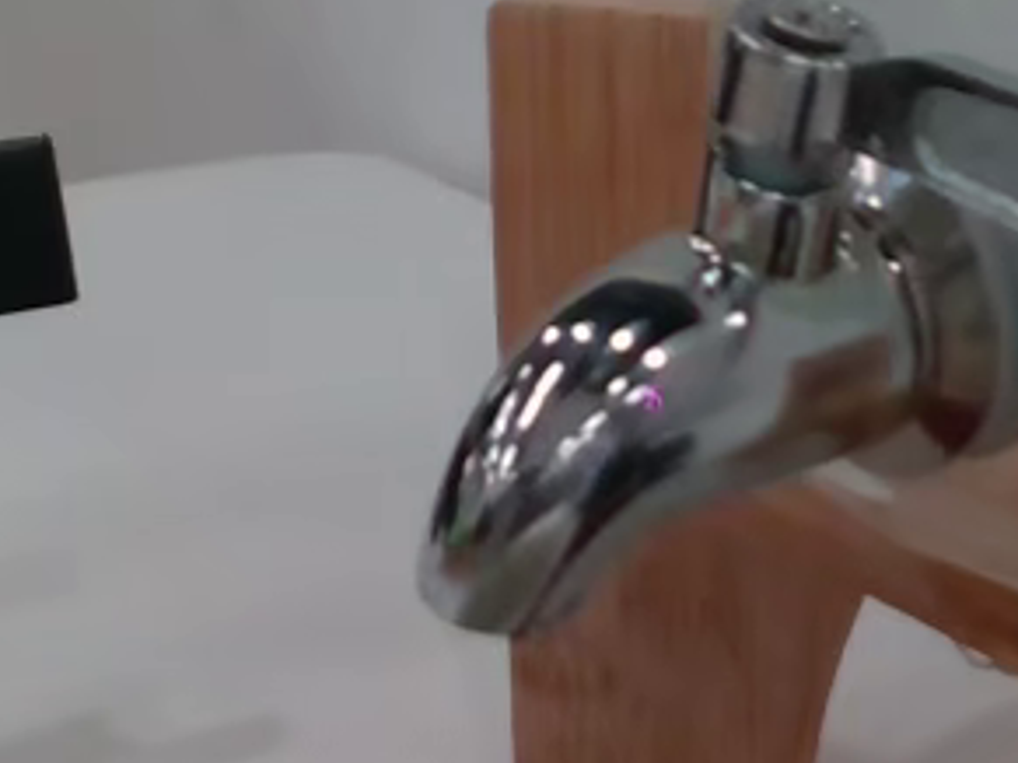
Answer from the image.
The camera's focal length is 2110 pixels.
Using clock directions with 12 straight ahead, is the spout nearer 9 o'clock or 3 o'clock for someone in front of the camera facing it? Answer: 9 o'clock.
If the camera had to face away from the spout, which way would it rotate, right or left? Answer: Left.
